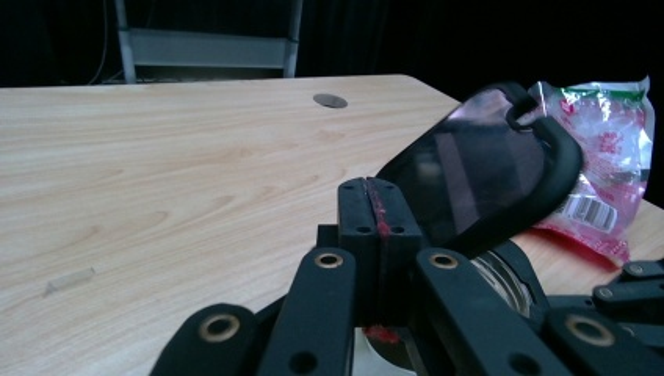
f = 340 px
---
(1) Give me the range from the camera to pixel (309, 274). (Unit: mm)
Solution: ~66 mm
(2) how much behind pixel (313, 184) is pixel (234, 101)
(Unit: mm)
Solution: ~106 mm
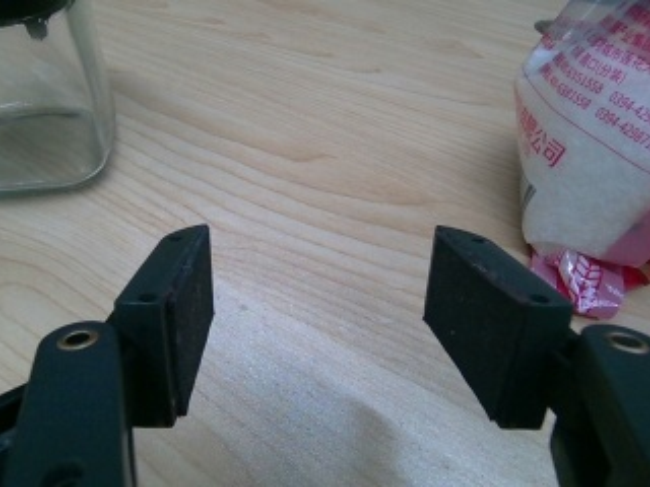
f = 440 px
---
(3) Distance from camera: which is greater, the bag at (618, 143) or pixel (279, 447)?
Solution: the bag at (618, 143)
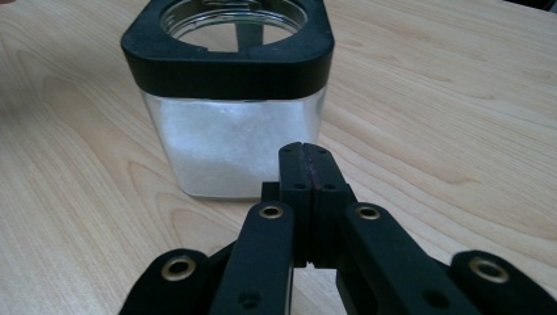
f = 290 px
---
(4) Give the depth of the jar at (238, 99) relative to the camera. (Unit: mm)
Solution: ~96 mm
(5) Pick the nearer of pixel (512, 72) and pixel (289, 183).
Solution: pixel (289, 183)
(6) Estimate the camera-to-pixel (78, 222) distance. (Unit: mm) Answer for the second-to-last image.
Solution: ~156 mm
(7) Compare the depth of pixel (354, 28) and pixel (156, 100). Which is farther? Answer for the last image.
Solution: pixel (354, 28)
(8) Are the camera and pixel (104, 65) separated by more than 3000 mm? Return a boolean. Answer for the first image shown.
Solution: false
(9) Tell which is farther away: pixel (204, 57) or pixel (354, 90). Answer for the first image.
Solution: pixel (204, 57)
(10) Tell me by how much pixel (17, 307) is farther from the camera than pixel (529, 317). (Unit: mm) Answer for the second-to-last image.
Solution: ~60 mm
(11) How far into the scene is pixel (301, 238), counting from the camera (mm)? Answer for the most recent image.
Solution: ~81 mm
